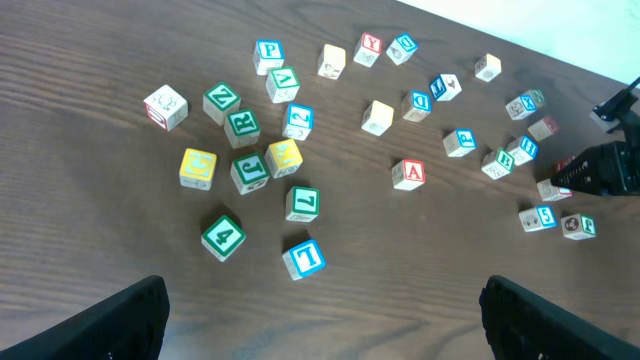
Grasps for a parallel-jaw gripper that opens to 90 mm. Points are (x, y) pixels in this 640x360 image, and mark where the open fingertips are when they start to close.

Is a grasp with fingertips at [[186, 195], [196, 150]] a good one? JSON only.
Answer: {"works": true}

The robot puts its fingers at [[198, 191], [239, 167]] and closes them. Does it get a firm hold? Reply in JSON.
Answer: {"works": false, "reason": "blocked"}

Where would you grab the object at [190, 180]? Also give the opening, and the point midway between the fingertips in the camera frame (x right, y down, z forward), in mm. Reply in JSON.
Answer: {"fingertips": [[173, 168], [223, 178]], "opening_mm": 51, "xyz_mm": [-131, -8, 343]}

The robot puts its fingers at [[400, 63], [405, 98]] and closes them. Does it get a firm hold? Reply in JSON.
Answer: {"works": false, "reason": "finger_hits_object"}

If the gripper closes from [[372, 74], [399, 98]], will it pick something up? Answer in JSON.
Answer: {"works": false, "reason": "finger_hits_object"}

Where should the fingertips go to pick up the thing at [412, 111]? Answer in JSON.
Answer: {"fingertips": [[403, 91], [416, 129]]}

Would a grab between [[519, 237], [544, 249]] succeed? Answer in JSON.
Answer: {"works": false, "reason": "misses"}

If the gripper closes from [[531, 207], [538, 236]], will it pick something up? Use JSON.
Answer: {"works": true}

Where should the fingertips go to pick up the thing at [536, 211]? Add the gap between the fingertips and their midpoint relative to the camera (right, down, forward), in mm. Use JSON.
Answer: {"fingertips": [[525, 207], [533, 235]], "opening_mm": 42, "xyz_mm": [307, 60, 478]}

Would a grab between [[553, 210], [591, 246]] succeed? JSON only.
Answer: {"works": true}

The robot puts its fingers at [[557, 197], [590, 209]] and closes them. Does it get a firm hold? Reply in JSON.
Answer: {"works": false, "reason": "misses"}

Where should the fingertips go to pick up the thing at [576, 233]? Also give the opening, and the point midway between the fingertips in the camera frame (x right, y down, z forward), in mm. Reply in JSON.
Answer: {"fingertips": [[564, 210], [580, 246]], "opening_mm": 57, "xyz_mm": [390, 74, 503]}

